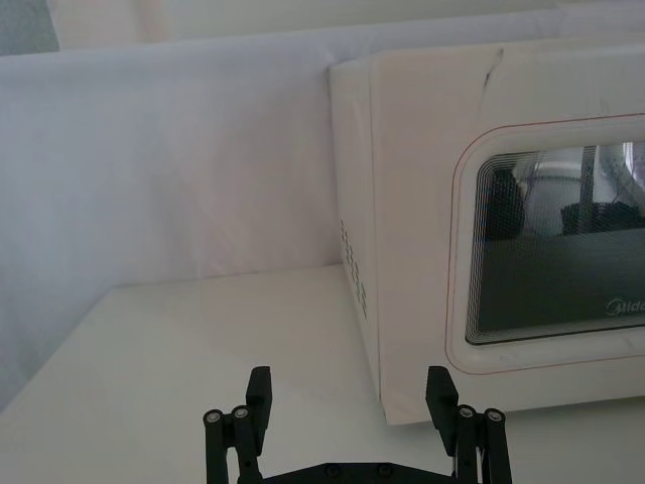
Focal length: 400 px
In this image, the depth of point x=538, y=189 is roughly 23 centimetres.
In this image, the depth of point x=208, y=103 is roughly 46 centimetres.
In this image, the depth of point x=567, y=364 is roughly 27 centimetres.
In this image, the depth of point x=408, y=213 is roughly 22 centimetres.
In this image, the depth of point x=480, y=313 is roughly 26 centimetres.
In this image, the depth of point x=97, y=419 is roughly 33 centimetres.
